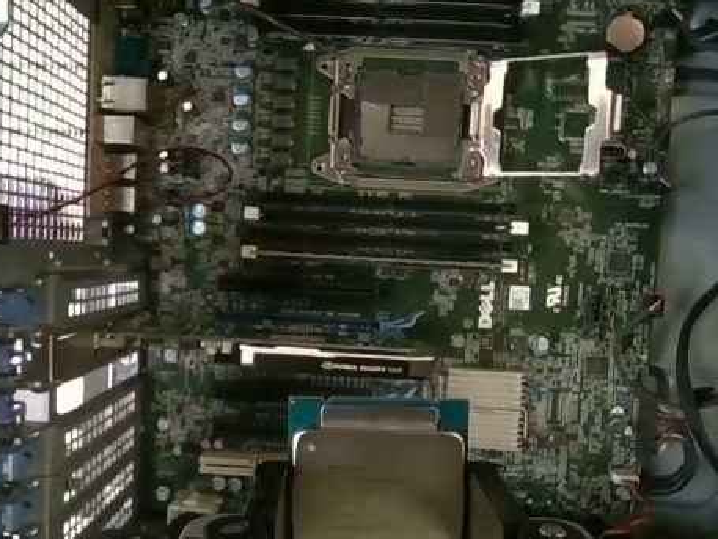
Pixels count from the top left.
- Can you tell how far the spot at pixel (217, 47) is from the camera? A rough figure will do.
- Roughly 14 inches.
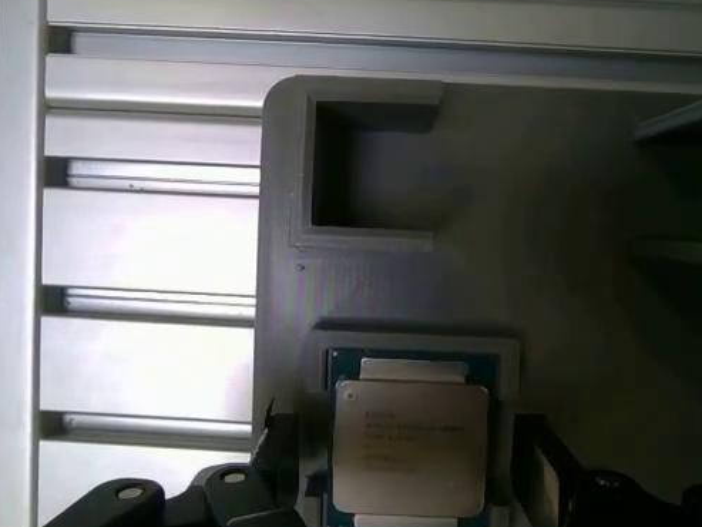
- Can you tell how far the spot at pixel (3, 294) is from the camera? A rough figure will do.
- Roughly 7 inches.
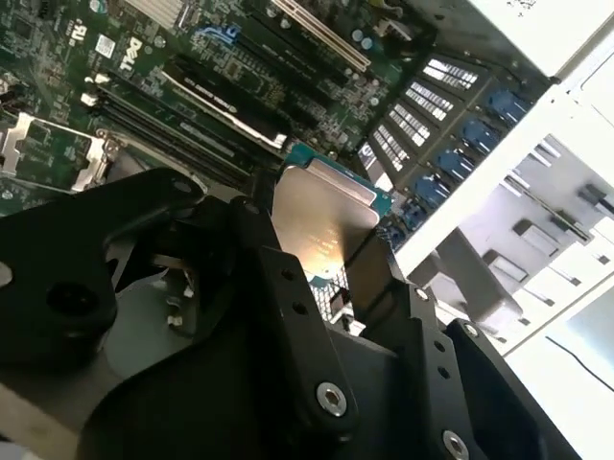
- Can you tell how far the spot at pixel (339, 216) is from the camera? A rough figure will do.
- Roughly 6 inches.
